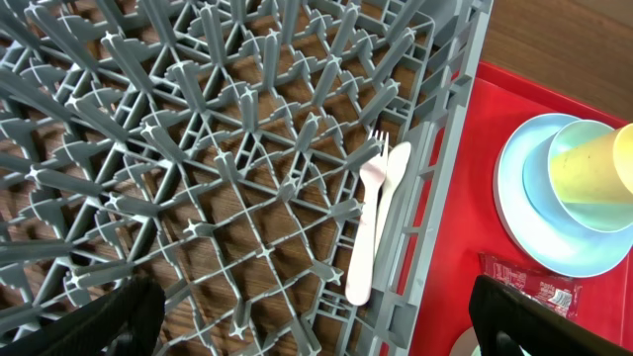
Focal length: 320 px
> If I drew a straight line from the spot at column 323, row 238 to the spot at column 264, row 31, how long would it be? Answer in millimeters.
231 millimetres
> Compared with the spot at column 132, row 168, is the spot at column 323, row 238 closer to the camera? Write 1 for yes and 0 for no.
0
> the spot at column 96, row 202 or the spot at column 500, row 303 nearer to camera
the spot at column 500, row 303
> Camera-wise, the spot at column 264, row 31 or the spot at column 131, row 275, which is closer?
the spot at column 131, row 275
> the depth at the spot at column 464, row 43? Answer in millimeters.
306 millimetres
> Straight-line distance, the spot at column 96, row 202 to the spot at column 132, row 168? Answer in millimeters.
46 millimetres
